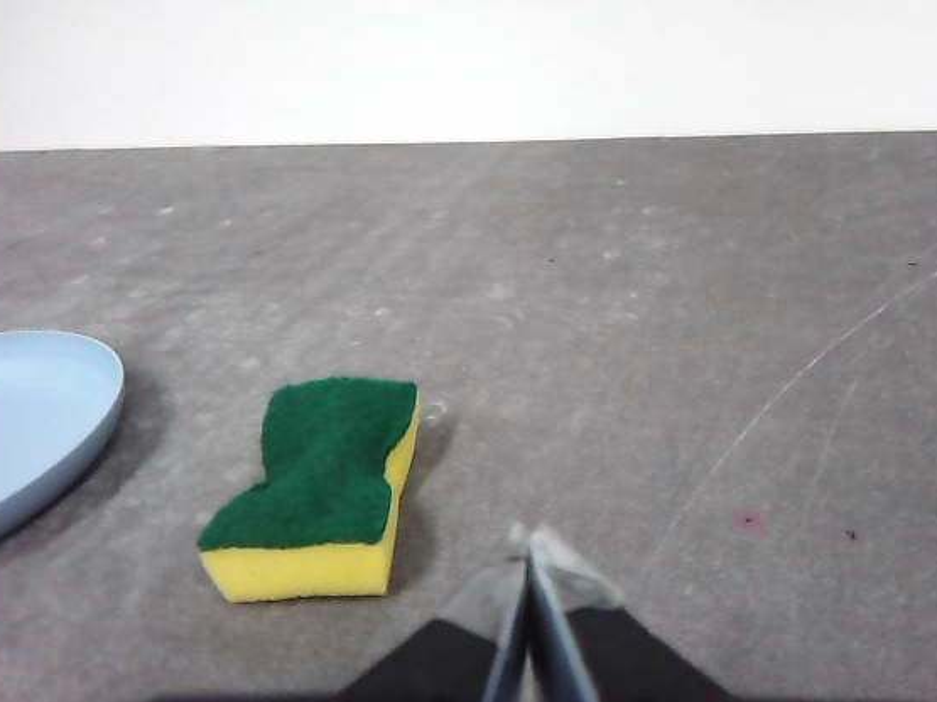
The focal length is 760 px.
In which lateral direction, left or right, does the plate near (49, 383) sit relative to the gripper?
Left

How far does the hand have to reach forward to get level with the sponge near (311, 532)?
5in

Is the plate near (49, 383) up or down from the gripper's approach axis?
Down

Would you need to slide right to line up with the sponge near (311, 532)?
Nope

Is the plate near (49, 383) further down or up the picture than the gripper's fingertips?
Up

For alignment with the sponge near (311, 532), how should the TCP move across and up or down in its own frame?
3in to the left; 3in down

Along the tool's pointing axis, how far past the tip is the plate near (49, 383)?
11in

